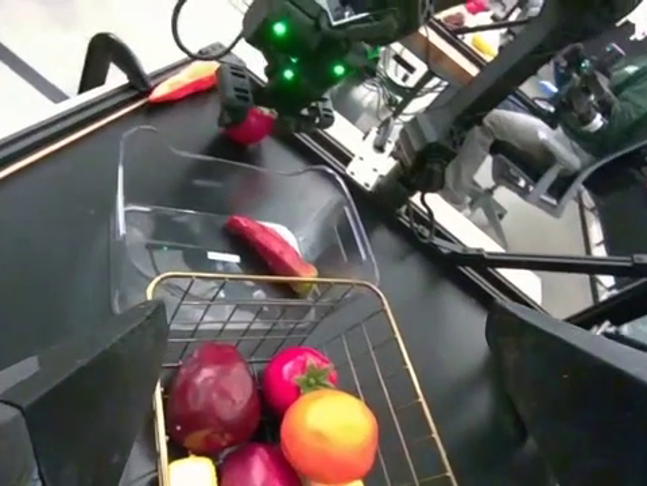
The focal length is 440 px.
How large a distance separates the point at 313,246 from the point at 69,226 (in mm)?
279

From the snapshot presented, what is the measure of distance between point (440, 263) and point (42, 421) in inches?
27.45

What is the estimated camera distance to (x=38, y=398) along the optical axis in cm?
5.8

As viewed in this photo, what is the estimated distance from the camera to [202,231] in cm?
49.7

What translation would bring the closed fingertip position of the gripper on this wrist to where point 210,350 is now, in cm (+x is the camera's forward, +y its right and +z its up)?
(24.7, -9.6, -6.9)

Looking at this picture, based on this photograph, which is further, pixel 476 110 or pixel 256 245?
pixel 476 110

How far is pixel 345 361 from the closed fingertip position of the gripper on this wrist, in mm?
411

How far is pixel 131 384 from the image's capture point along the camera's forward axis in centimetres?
8.4

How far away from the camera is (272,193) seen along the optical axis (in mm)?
548

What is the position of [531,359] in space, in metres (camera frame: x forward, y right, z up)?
(0.093, 0.043, -0.024)

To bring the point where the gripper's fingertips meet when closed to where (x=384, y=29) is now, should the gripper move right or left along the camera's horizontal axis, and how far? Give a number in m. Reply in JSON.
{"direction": "right", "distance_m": 0.058}

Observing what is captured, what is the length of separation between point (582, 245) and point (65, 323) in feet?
12.088

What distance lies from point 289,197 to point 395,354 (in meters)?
0.238

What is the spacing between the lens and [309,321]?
0.501 meters

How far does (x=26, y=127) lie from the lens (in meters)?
0.426

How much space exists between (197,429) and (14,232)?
0.249 metres

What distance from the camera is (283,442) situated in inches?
13.39

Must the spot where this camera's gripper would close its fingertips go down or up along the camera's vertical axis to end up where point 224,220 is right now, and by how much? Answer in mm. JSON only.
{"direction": "up", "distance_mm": 47}

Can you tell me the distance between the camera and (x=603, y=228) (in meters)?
3.525

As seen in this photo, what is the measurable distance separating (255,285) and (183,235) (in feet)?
0.321

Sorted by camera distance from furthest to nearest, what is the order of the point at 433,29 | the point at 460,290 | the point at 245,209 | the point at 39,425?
the point at 433,29 > the point at 460,290 > the point at 245,209 > the point at 39,425

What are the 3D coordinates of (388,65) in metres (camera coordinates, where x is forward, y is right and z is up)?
(2.831, 0.413, 1.134)

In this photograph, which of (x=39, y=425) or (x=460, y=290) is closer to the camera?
(x=39, y=425)

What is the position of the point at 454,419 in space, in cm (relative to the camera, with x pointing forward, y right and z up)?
(54.5, 16.1, -21.6)

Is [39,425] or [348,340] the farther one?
[348,340]

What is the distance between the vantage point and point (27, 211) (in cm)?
39.7

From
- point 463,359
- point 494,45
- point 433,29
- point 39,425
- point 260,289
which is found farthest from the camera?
point 494,45
